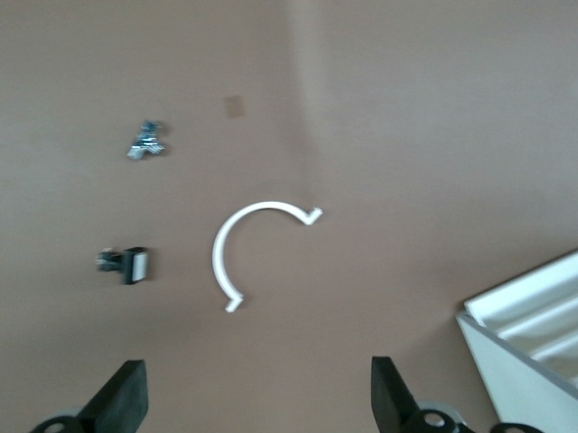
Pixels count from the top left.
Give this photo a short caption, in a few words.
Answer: Small parts on a brown surface
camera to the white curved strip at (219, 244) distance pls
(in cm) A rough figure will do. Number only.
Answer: 55
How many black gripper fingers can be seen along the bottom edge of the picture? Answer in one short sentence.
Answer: There are two black gripper fingers.
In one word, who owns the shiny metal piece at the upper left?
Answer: Unknown
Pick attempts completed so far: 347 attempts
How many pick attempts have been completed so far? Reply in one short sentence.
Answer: So far, 347 pick attempts have been completed.
